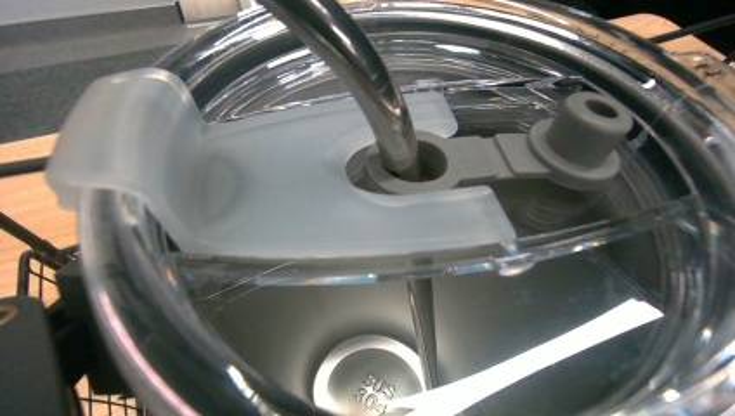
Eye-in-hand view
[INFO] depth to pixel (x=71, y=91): 120 cm
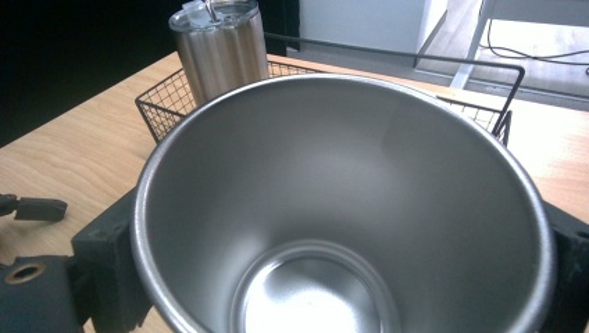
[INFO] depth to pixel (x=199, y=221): 9 cm
